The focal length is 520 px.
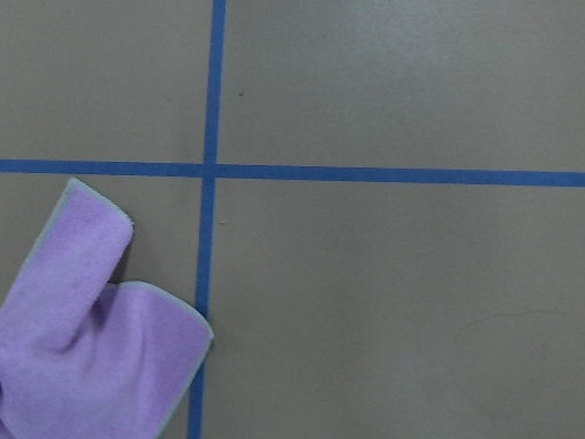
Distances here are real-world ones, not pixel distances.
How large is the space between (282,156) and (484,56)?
0.529 feet

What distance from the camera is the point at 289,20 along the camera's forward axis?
0.389m

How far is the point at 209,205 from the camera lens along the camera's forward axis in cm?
38.3

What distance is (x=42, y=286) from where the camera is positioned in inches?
14.13

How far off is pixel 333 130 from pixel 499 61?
0.127m

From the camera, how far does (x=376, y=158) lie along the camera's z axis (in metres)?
0.374

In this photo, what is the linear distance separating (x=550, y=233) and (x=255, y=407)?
0.238 meters

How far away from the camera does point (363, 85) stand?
379 mm

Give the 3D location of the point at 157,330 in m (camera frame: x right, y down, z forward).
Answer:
(-0.096, 0.080, 0.374)

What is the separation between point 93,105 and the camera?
1.306 feet

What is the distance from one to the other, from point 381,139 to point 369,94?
1.36 inches

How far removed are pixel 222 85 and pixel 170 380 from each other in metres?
0.218

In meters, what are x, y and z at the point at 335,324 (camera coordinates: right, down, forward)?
(0.030, 0.074, 0.368)

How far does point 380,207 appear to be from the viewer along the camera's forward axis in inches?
14.61

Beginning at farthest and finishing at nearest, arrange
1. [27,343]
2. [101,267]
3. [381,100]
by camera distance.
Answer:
[381,100]
[101,267]
[27,343]

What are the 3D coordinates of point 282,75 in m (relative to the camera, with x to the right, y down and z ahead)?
(-0.007, -0.107, 0.386)

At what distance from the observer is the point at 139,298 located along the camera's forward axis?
376mm

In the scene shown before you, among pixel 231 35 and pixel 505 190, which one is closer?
pixel 505 190

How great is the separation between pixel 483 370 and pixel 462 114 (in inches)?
7.01

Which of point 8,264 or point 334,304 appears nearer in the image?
point 334,304

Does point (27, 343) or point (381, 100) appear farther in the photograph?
point (381, 100)

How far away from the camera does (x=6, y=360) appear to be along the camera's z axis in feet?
1.016

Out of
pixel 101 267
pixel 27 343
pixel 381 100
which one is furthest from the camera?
pixel 381 100
